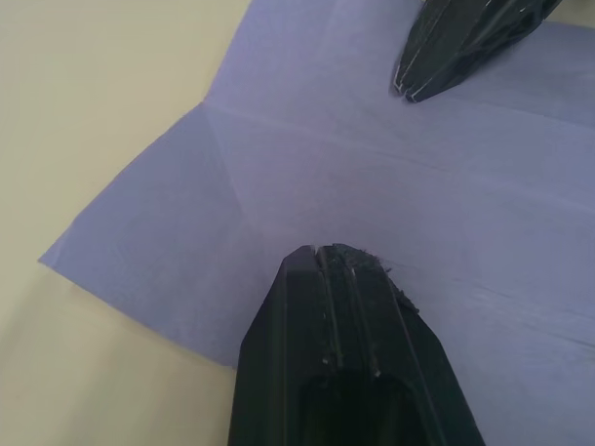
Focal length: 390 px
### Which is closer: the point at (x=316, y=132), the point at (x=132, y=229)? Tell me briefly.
It's the point at (x=132, y=229).

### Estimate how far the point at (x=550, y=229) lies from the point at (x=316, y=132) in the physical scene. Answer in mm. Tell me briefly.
I'd say 69 millimetres.

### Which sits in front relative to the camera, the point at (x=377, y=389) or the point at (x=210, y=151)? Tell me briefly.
Looks like the point at (x=377, y=389).

